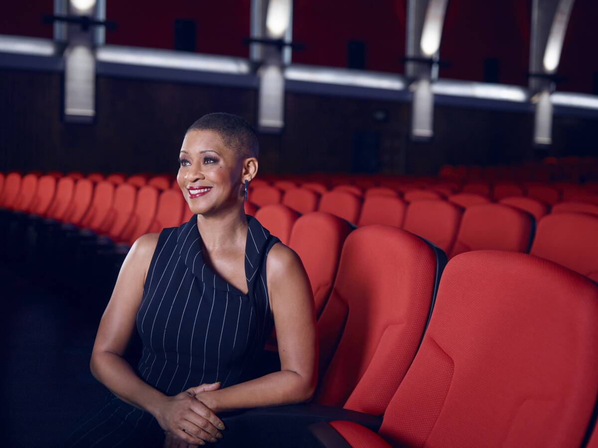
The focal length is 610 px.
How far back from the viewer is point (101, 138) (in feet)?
48.9

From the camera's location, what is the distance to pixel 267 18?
15766mm

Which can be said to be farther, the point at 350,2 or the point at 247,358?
the point at 350,2

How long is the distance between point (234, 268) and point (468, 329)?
0.70 metres

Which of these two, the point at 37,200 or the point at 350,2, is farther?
the point at 350,2

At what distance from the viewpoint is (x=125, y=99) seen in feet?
49.4

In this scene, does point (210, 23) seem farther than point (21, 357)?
Yes

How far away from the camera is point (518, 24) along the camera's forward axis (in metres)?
20.2

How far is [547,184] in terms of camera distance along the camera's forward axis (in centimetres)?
692

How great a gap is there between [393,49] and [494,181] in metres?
10.6

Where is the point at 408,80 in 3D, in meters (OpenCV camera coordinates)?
(3.28, -4.28, 18.22)

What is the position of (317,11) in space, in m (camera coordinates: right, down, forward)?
(0.53, -6.05, 17.34)

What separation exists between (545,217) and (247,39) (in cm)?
1366

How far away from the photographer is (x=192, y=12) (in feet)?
51.5

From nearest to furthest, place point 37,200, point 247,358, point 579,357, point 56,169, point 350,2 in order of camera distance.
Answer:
point 579,357 < point 247,358 < point 37,200 < point 56,169 < point 350,2

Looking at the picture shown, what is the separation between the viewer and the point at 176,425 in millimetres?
1555

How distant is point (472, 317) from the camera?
1.35 m

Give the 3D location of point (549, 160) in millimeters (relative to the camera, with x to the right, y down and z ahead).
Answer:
(7308, -1865, 17750)

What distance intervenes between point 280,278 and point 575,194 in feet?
14.6

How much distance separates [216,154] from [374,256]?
56 cm

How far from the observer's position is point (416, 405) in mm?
1434

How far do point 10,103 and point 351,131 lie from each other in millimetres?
9226

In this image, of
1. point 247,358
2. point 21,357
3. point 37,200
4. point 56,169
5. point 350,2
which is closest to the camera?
point 247,358
